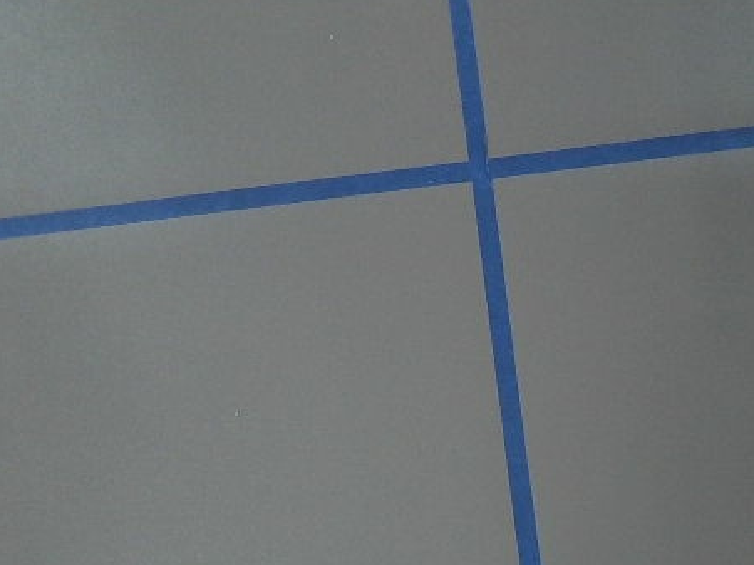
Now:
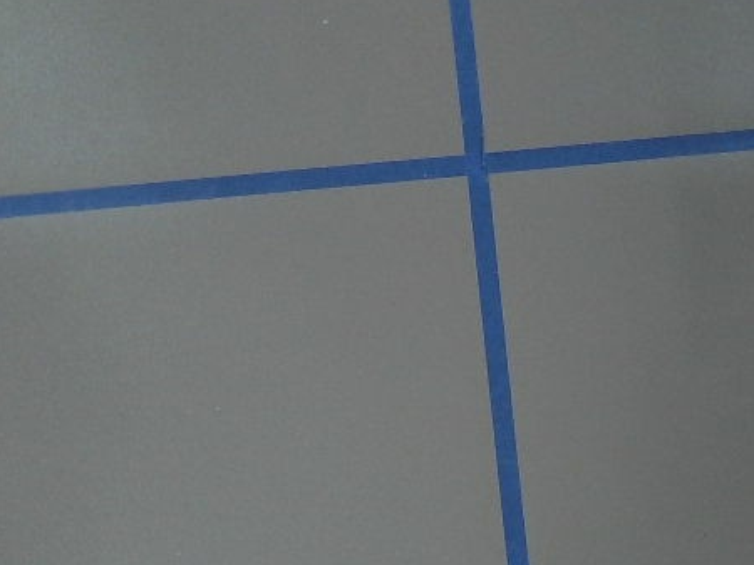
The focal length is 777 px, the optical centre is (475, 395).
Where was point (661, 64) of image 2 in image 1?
[658, 66]
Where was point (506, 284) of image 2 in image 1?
[512, 286]
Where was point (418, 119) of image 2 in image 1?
[422, 129]
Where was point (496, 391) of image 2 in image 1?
[505, 391]
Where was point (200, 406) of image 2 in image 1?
[218, 412]
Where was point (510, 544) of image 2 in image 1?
[521, 540]
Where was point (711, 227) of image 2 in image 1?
[712, 224]
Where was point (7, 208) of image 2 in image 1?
[32, 226]
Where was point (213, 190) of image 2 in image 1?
[227, 203]
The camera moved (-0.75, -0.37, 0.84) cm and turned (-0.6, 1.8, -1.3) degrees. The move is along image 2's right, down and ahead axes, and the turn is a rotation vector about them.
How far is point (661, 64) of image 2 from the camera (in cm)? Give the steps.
Same point in image 1: (658, 66)
Lens distortion: small
With the camera's turn undone = (658, 66) rotated by (0.6, -1.8, 1.3) degrees = (641, 63)
Shift in x = 641 − 661 = -20 px
Pixels from centre = 641 − 475 = 166 px
Depth = (focal length × move right − pixels from centre × move ahead) ÷ shift = (777 × (-0.75) − 166 × 0.84) ÷ (-20) = (-582.75 − 139.44) ÷ (-20) = -722.19 ÷ (-20) = 36.1 cm
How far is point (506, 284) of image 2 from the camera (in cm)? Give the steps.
Same point in image 1: (512, 286)
Lens distortion: small
With the camera's turn undone = (512, 286) rotated by (0.6, -1.8, 1.3) degrees = (490, 278)
Shift in x = 490 − 506 = -16 px
Pixels from centre = 490 − 475 = 15 px
Depth = (focal length × move right − pixels from centre × move ahead) ÷ shift = (777 × (-0.75) − 15 × 0.84) ÷ (-16) = (-582.75 − 12.6) ÷ (-16) = -595.35 ÷ (-16) = 37.2 cm
